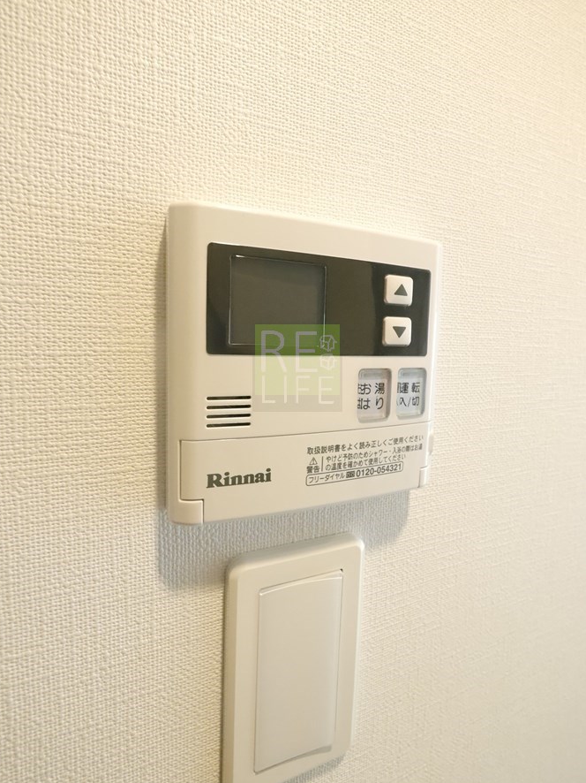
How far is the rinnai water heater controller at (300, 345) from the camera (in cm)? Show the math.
Endpoints: (241, 209), (241, 519)
Actual size: about 13.7 cm
Apparent size = 519 - 209 = 310 px
Focal length: about 370 px
Depth = focal length * actual size / apparent size = 370 * 13.7 / 310 = 16.4 cm
